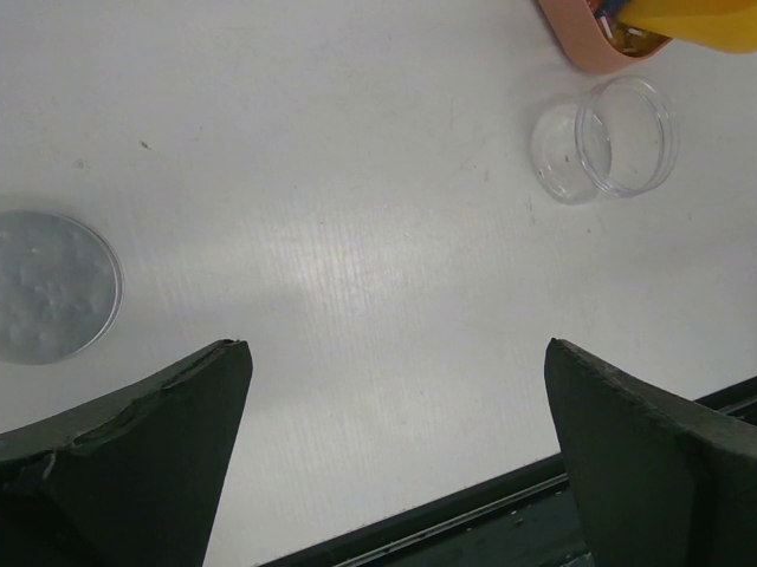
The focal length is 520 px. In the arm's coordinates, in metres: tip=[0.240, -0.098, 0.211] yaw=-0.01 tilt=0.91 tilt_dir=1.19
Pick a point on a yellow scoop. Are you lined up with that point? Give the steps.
Yellow scoop: pixel (736, 26)
Going straight down, the gripper lands at: (269, 305)
Gap right in the image ≈ 0.263 m
Gap up in the image ≈ 0.176 m
Image right, in the arm's axes = (cos(yaw), sin(yaw)) = (cos(-0.01), sin(-0.01)) = (1.000, -0.010)
Image up, in the arm's axes = (-sin(yaw), cos(yaw)) = (0.010, 1.000)
Move = gap right · image right + gap up · image up = 0.263 · (1.000, -0.010) + 0.176 · (0.010, 1.000) = (0.265, 0.173) m
Target = tip + move = (0.240, -0.098) + (0.265, 0.173) = (0.505, 0.075) m
Length of the move = √(0.265² + 0.173²) = 0.316 m
Lined up (within 0.02 m)? 0.316 ≥ 0.02, so no
